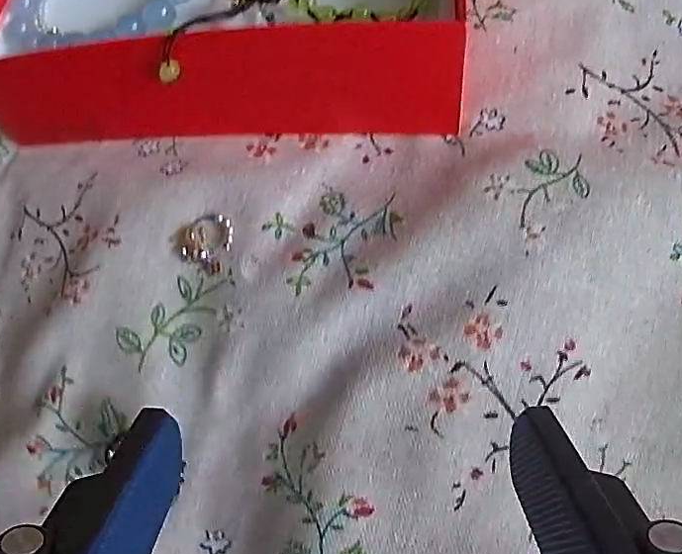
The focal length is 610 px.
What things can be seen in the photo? There is a red box holding beaded items, a small shiny ring-shaped piece of jewelry, a small dark object partly hidden behind the left gripper finger, and a floral cloth.
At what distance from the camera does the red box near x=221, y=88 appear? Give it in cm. Its depth is about 18.6 cm.
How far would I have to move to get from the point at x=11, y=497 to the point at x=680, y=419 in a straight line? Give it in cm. Somewhere around 21.4 cm.
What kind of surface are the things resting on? A pale cloth with a floral pattern
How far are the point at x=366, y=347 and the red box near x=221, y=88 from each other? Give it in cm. It comes to 9.3 cm.
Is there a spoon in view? No, there is no spoon in view.
